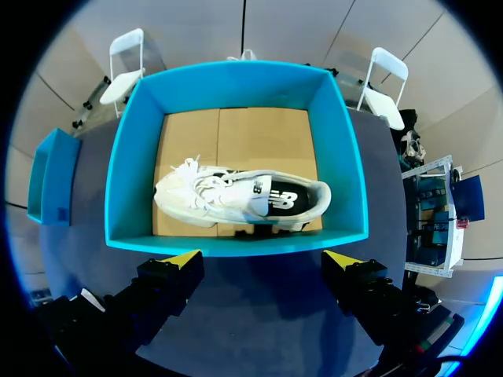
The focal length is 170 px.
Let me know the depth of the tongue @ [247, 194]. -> It's 21.1 cm away.
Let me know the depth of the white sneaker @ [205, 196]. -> It's 22.4 cm away.
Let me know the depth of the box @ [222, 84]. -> It's 26.6 cm away.
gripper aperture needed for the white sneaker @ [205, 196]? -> Around 7.1 cm across.
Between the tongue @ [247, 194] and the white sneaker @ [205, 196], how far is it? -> Looks like 6.2 cm.
